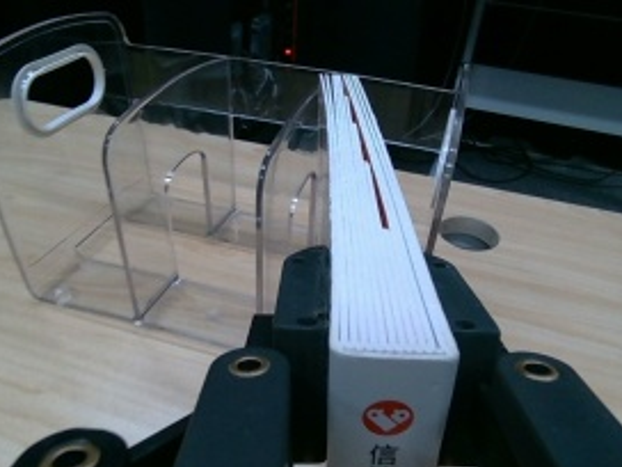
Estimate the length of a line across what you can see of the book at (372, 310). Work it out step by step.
True span ≈ 1.7 cm
Edge pixels: (330, 311), (442, 310)
Span in the image = √((442 - 330)² + (311 - 310)²) = 112 px
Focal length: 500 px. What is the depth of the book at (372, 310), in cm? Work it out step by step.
Depth = focal length · true span / span in the image = 500 · 1.7 / 112 = 7.6 cm
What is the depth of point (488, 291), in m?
0.35
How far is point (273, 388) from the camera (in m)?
0.07
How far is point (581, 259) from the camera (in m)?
0.39
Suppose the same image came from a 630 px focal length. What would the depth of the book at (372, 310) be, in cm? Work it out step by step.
Depth = focal length · true span / span in the image = 630 · 1.7 / 112 = 9.6 cm
